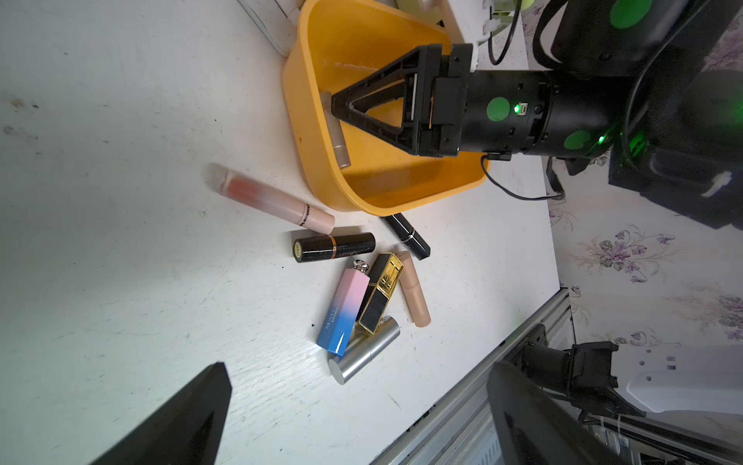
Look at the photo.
Q1. Moving your eyes upward from the bottom of the picture, which do you hit first: the pale pink tube or the pink-and-blue lipstick at (343, 309)?
[A] the pink-and-blue lipstick
[B] the pale pink tube
A1. A

Q2. If you rotated this photo by 180 degrees, would the pink-and-blue lipstick at (343, 309) be the lower of the two, compared with the pale pink tube?
[A] no
[B] yes
A2. A

